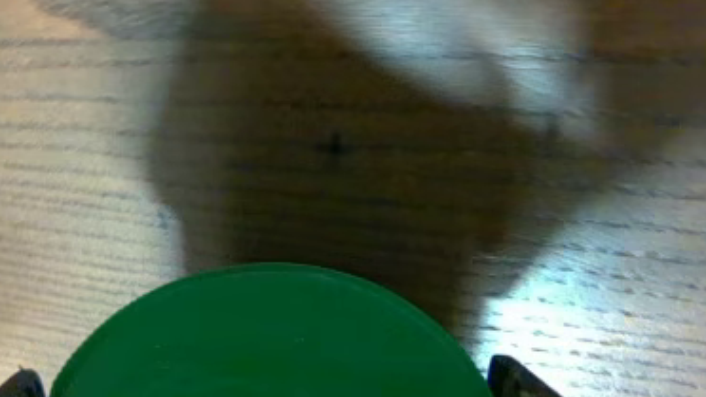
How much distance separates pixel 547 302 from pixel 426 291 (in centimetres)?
1.9

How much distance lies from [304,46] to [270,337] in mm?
41

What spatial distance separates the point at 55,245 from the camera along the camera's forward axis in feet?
0.402

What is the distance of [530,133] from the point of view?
89mm

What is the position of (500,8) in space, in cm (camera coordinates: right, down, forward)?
(1.8, -2.3, 8.0)

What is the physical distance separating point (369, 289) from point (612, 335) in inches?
1.75

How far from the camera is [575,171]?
0.300 feet

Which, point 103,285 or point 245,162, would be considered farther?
point 103,285

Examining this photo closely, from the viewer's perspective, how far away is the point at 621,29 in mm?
79

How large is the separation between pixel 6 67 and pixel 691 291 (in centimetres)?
11.5

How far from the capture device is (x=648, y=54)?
0.080 metres

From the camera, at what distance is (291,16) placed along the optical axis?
0.085 meters

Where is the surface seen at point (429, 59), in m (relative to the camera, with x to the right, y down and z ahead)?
(0.010, -0.019, 0.085)

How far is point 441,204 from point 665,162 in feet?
0.098

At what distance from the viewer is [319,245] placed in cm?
10.8

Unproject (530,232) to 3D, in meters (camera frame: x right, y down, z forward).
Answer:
(0.026, 0.005, 0.099)

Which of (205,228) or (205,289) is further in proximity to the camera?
(205,228)

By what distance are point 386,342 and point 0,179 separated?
8.3cm

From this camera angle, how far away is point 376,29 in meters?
0.084

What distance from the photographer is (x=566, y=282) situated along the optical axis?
10.3 centimetres

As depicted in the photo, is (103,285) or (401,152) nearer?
(401,152)
